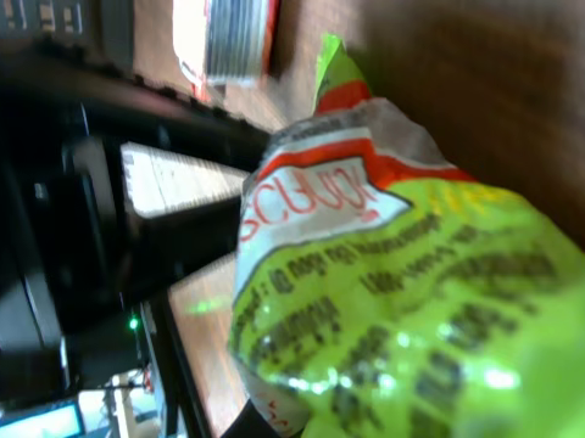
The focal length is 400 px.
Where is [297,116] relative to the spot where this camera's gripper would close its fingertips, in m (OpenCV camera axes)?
(-0.005, -0.071, 0.045)

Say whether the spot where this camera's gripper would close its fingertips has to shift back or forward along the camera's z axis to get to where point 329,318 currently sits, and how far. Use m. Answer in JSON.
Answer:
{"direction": "back", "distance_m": 0.039}

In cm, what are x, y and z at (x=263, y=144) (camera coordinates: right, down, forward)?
(-0.7, -1.9, 10.0)

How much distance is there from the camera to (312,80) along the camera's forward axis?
0.422 ft

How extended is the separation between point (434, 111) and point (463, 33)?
0.017 metres

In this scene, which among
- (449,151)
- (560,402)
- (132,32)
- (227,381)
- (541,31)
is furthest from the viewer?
(132,32)

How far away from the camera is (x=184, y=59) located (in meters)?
0.154

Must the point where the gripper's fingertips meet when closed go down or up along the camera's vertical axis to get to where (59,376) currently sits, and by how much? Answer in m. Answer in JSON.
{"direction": "down", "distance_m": 0.102}

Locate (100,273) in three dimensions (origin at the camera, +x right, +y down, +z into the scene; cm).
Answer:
(-4.7, 1.3, 10.2)

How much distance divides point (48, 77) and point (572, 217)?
100 millimetres

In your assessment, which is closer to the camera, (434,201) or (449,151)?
(434,201)

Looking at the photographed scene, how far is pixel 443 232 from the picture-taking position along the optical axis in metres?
0.059

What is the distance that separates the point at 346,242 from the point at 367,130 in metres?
0.025

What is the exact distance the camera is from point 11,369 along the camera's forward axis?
332mm

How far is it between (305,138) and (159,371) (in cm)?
34.7

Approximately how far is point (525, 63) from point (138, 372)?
16.35 inches

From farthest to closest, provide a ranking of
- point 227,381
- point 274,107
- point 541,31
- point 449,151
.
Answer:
1. point 227,381
2. point 274,107
3. point 449,151
4. point 541,31

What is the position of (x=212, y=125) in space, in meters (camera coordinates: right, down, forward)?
(-0.018, -0.022, 0.094)

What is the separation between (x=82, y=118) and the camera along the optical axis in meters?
0.080

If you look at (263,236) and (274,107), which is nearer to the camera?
(263,236)

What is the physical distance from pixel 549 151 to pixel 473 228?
0.074 feet

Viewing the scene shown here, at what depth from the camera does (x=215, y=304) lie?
268mm

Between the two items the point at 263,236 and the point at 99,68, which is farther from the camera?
the point at 99,68

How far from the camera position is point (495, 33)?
71mm

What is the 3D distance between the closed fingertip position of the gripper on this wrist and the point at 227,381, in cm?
19.0

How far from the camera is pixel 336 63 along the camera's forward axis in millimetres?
91

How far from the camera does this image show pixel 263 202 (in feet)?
0.229
